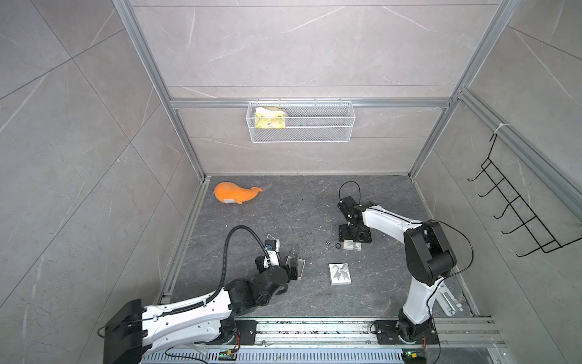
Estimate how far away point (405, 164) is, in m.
1.23
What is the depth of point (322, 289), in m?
0.85
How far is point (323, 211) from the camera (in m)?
1.08
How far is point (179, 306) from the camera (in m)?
0.49
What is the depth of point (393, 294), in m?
0.84
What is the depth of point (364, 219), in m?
0.69
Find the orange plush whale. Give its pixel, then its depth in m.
(229, 193), 1.056 m
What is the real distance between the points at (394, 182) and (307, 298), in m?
0.77
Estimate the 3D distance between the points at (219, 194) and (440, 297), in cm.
100.7
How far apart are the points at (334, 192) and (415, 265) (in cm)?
65.9
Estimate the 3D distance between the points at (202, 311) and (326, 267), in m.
0.52
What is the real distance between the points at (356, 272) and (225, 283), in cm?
54.2
